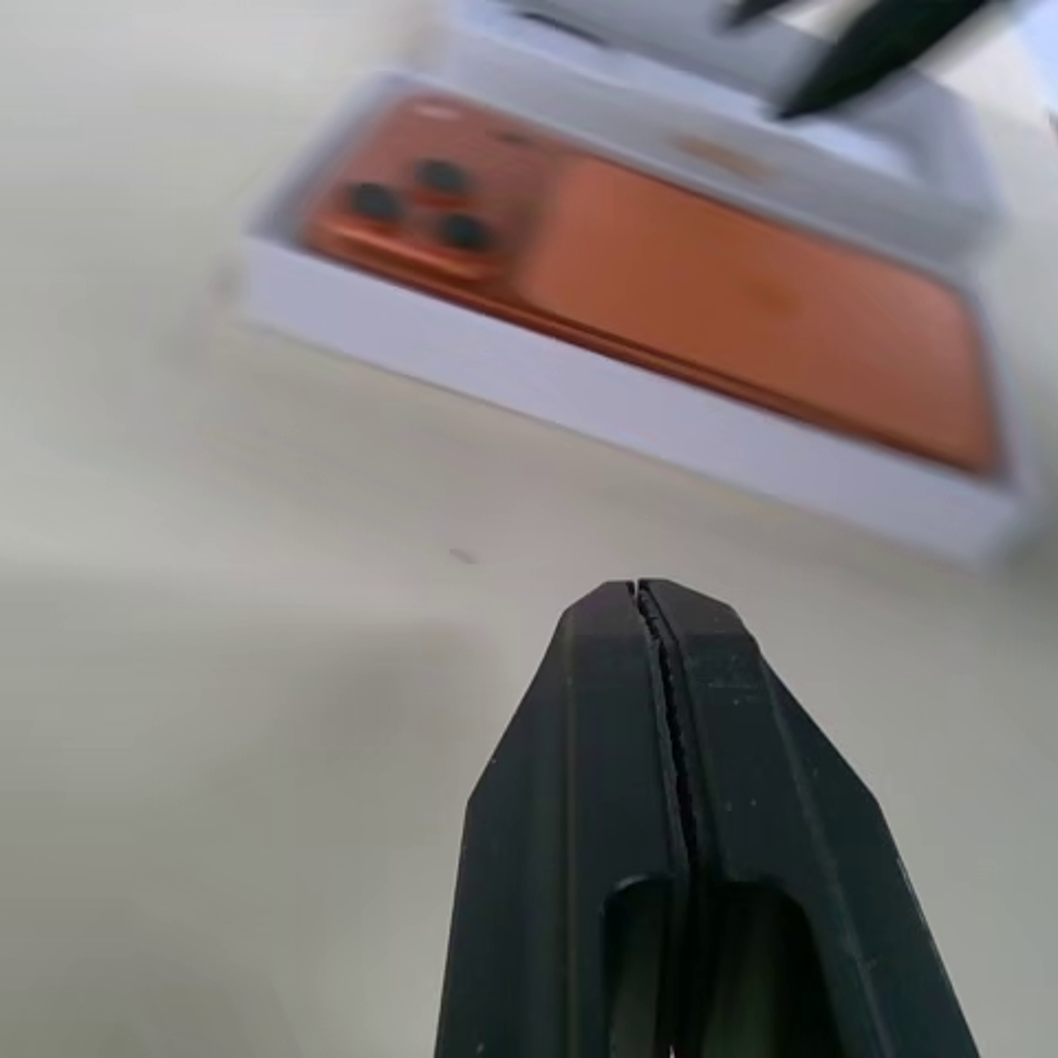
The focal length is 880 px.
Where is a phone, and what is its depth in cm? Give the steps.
Pixel: (455, 199)
Endpoints: (345, 161), (988, 386)
Span in pixels = sqrt((988 - 345)^2 + (386 - 161)^2) = 681 px
Real span: about 15.4 cm
Distance from the camera = focal length * real span / span in pixels = 880 * 15.4 / 681 = 19.9 cm
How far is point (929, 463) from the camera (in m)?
0.18
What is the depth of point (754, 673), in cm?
7.1
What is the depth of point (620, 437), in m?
0.18
